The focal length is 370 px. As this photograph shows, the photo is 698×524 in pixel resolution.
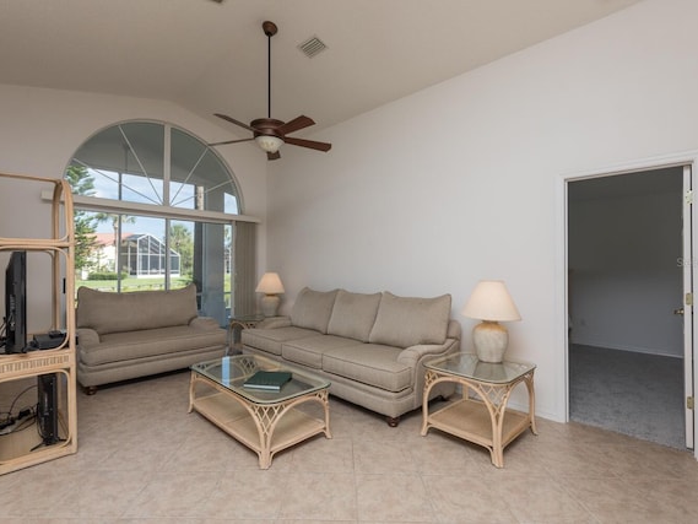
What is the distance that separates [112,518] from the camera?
70.8 inches

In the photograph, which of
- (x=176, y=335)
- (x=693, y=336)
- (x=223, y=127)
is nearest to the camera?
(x=693, y=336)

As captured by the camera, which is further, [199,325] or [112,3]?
[199,325]

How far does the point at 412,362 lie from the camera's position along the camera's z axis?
9.86ft

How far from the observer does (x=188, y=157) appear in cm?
532

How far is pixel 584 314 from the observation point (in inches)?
241

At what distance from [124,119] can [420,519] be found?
5.34 m

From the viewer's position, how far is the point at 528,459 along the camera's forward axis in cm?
248

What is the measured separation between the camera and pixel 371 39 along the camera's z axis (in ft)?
11.1

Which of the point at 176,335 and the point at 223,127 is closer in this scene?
the point at 176,335

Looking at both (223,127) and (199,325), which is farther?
(223,127)

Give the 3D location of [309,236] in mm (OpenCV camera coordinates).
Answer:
(-577, -372, 5347)

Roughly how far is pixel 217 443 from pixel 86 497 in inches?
31.6

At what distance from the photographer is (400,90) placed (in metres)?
4.06

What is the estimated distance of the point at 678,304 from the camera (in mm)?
5306

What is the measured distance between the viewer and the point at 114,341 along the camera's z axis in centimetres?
372

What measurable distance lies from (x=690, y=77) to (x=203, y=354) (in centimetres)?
486

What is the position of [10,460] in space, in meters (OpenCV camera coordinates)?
(-2.08, 1.22, 2.19)

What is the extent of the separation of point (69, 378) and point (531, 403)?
3240mm

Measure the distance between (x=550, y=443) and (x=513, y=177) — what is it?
7.04 feet

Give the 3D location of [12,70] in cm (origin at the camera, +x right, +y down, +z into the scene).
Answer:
(-337, -191, 356)

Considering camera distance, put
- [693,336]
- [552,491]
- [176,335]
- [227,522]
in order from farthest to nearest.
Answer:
[176,335], [693,336], [552,491], [227,522]

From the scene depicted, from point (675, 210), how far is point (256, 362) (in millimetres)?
6035
